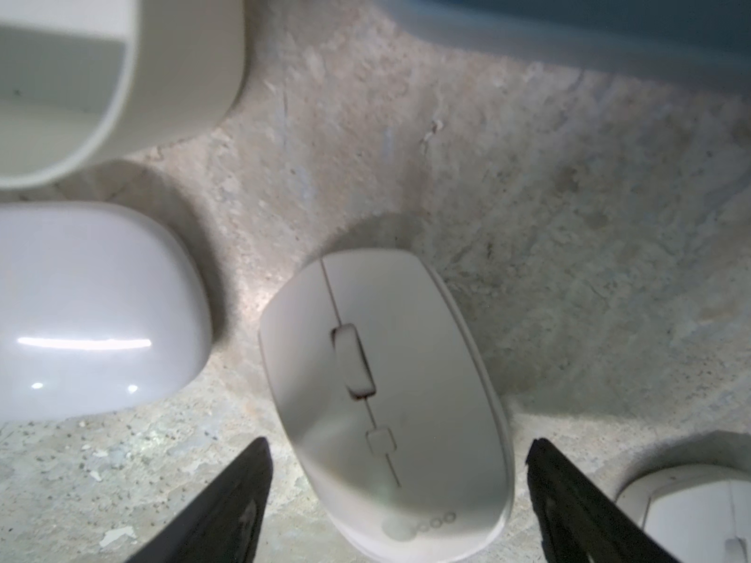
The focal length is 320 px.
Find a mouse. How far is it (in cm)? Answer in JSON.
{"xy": [76, 327], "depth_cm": 8.5}
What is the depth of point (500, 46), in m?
0.07
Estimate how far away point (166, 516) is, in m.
0.14
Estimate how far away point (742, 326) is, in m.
0.10
